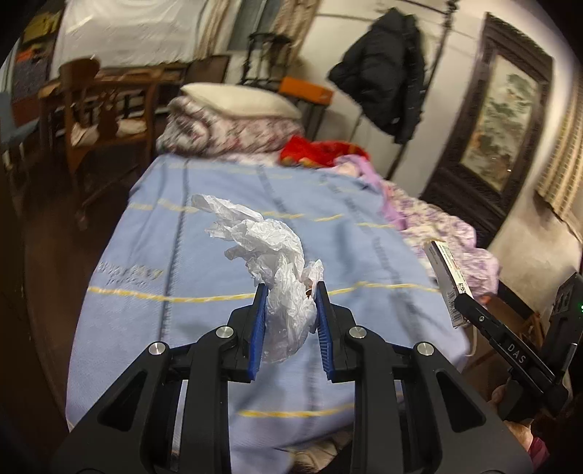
depth of the point at <331, 58> (mm) = 1388
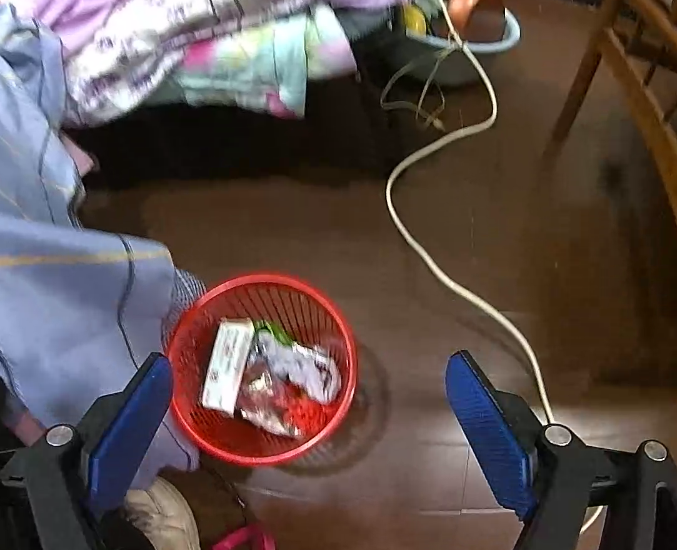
depth of the point at <230, 500> (mm) = 481
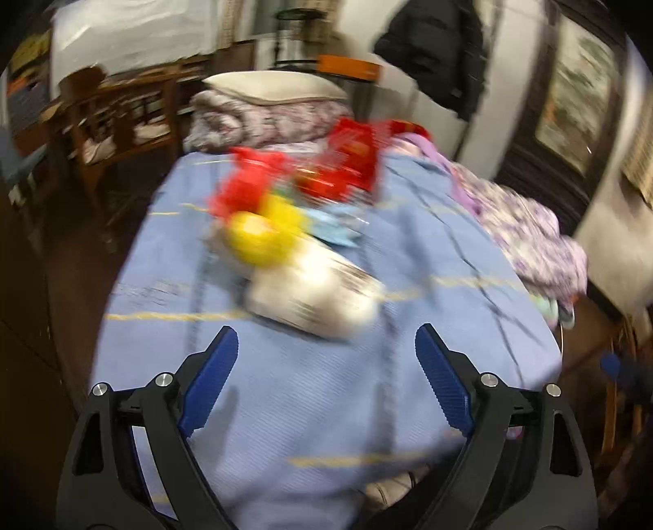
depth of the point at <442, 62> (mm) = 615
